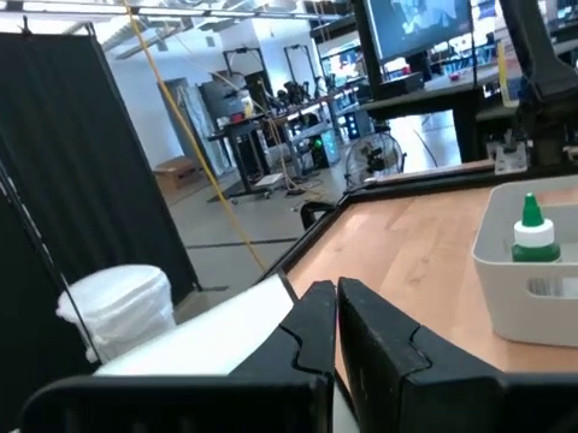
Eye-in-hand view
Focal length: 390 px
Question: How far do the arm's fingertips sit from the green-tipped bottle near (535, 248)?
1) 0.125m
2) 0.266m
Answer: 2

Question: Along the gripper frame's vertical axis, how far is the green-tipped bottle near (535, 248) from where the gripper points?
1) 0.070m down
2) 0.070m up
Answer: 1

